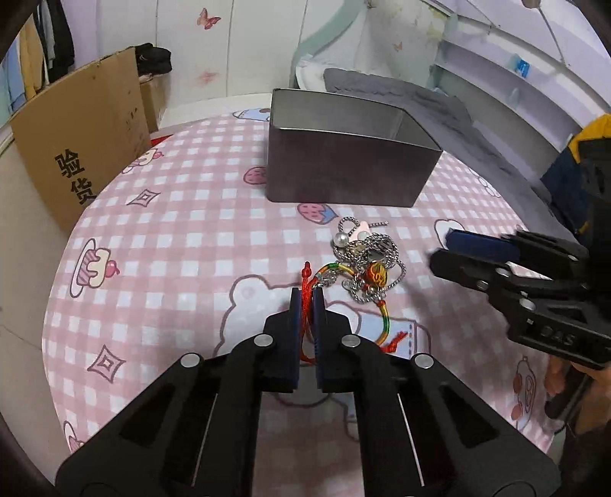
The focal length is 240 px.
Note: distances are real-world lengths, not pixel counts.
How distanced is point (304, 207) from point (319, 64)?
1320 mm

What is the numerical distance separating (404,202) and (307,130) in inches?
4.60

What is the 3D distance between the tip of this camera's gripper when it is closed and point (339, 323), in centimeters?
4.0

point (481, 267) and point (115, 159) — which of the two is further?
point (115, 159)

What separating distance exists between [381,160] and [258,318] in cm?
14.0

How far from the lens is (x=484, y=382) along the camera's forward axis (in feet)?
0.362

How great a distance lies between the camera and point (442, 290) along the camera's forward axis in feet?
0.520

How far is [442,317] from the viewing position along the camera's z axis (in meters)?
0.144

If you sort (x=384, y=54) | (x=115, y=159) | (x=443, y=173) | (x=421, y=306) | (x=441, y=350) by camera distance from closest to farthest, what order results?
(x=441, y=350)
(x=421, y=306)
(x=443, y=173)
(x=115, y=159)
(x=384, y=54)

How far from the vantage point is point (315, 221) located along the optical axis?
183 millimetres

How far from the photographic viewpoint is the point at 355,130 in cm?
24.1

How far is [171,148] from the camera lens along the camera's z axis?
0.737 feet

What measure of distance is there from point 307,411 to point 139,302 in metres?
0.121

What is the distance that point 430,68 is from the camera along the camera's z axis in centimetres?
132.5

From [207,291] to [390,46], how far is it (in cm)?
175.8

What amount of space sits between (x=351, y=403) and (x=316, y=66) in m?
1.444

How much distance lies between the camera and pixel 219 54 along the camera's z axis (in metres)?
0.912

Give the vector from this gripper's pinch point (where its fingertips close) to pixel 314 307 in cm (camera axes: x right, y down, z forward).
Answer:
(0.4, -0.2, -2.6)

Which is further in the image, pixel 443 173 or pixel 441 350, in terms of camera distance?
pixel 443 173

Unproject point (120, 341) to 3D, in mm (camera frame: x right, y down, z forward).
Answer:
(-116, 66, 101)

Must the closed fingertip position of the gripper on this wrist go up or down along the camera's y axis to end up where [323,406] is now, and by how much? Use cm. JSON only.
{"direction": "down", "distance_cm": 5.7}

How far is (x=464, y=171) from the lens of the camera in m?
0.299

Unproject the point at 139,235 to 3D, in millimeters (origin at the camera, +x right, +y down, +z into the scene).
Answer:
(-131, 0, 151)

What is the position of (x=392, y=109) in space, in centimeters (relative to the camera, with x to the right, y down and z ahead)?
(9.3, -13.8, 21.9)

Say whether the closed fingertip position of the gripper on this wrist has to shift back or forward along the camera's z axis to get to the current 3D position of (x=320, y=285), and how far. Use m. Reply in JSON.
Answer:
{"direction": "forward", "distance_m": 0.019}

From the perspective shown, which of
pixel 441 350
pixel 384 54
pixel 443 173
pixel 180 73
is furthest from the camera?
pixel 384 54

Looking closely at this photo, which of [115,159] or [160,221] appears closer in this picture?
[160,221]
